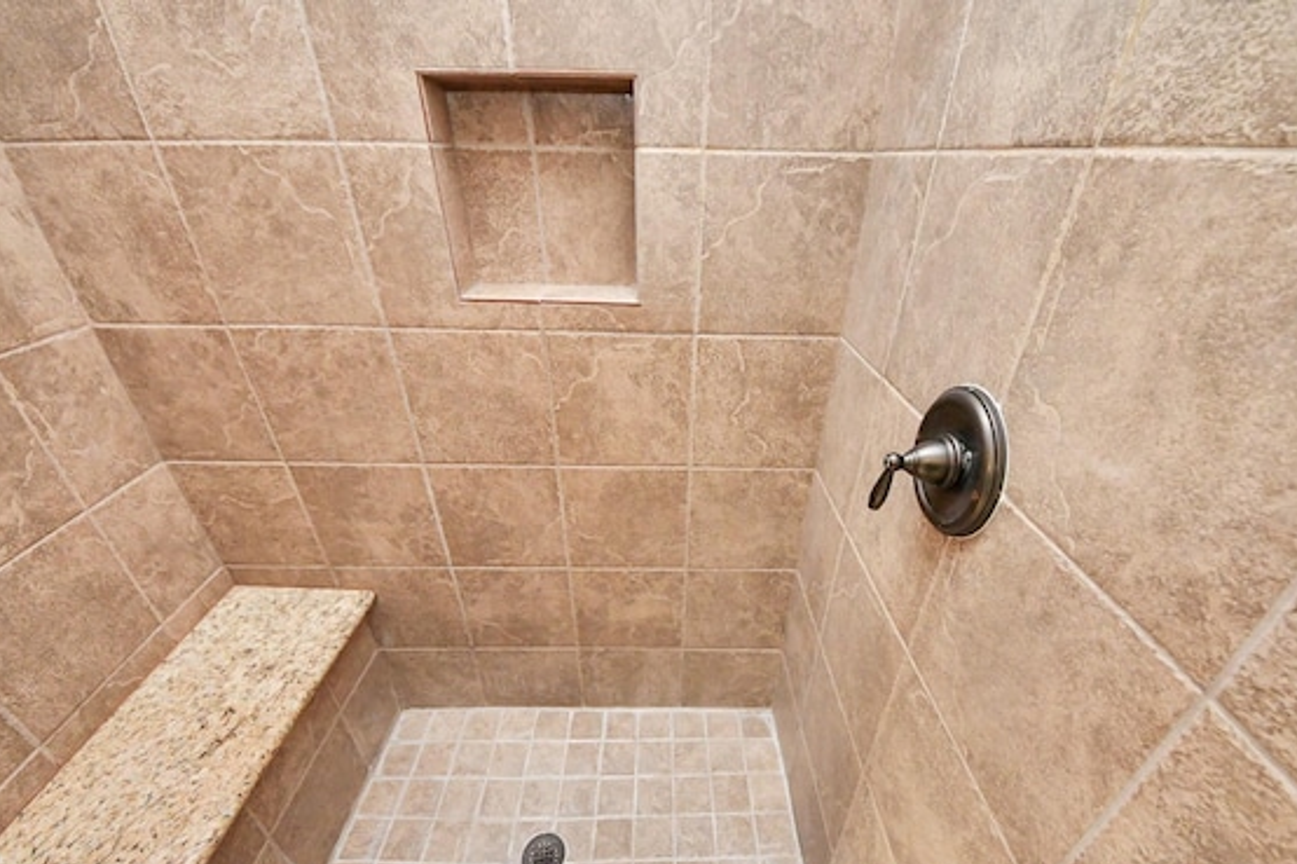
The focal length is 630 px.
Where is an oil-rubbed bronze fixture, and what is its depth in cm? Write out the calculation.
Pixel: (954, 462)
Edge pixels: (932, 523), (979, 389)
Apparent span = √((979 − 932)² + (523 − 389)²) = 142 px
Real span ≈ 15.9 cm
Depth = focal length × real span / apparent span = 630 × 15.9 / 142 = 70.5 cm
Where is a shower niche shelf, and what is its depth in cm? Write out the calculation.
Pixel: (537, 183)
Edge pixels: (492, 73), (581, 300)
Apparent span = √((581 − 492)² + (300 − 73)²) = 244 px
Real span ≈ 44.2 cm
Depth = focal length × real span / apparent span = 630 × 44.2 / 244 = 114.1 cm
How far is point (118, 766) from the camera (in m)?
1.079
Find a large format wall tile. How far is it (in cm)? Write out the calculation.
Pixel: (275, 232)
Edge pixels: (190, 146), (359, 321)
Apparent span = √((359 − 190)² + (321 − 146)²) = 243 px
Real span ≈ 41.4 cm
Depth = focal length × real span / apparent span = 630 × 41.4 / 243 = 107.3 cm
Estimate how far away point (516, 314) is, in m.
1.163
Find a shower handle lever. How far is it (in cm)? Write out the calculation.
Pixel: (925, 467)
Edge pixels: (869, 492), (968, 450)
Apparent span = √((968 − 869)² + (492 − 450)²) = 108 px
Real span ≈ 12.1 cm
Depth = focal length × real span / apparent span = 630 × 12.1 / 108 = 70.6 cm
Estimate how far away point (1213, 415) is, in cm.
45.7
